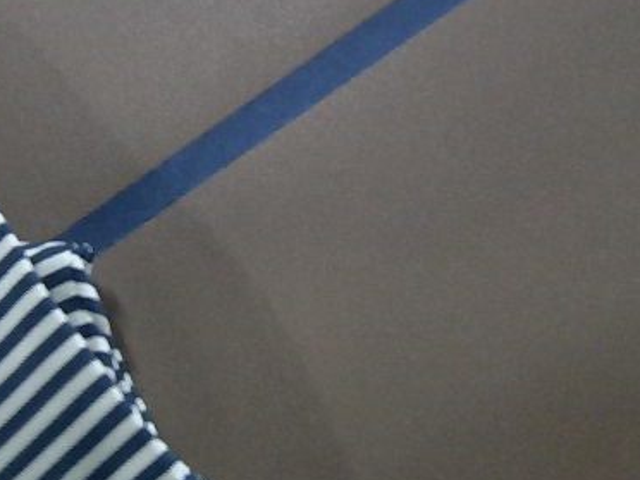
Camera distance of pixel [566, 24]? I need it in cm.
18.3

From the camera's point of view, how much farther is pixel [403, 54] than pixel [93, 427]? I need it in cm.
3.9

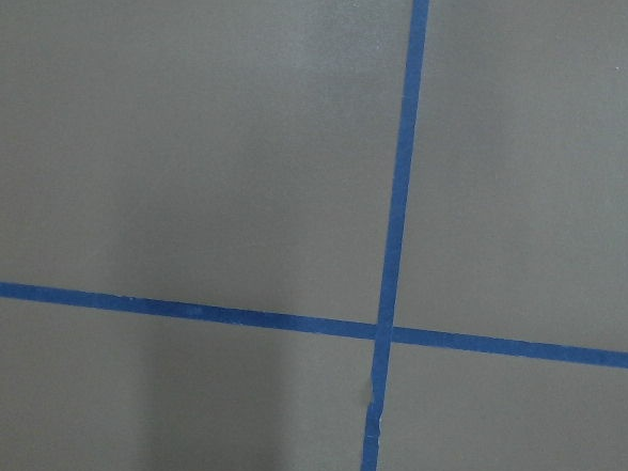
Camera distance of the tape crossing seen at [385, 331]? I need it in cm.
31.0

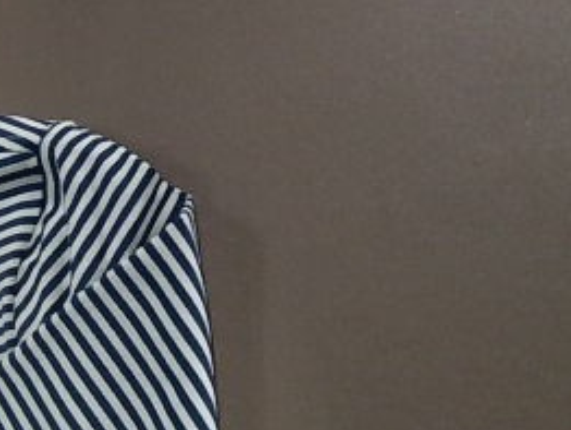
Camera distance of pixel [197, 25]? I need it in cm.
36.2

